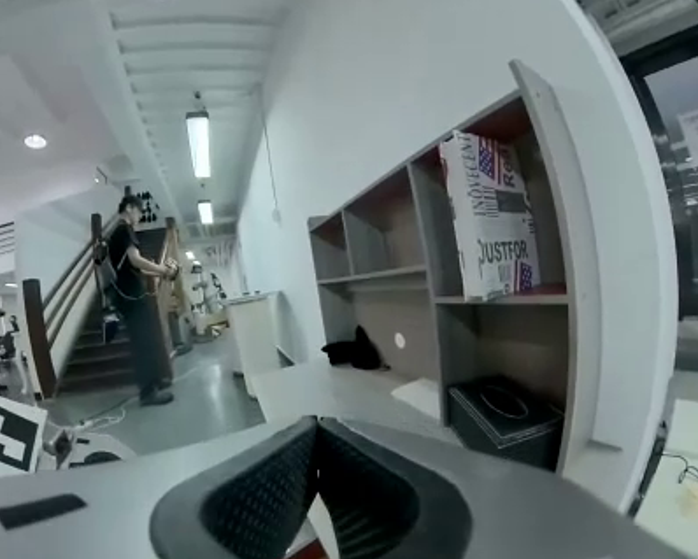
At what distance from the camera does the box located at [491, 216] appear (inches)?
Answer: 15 in
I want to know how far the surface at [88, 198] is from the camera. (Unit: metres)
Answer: 3.52 m
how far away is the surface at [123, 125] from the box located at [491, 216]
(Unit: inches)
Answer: 112 in
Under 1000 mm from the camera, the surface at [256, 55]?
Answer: No
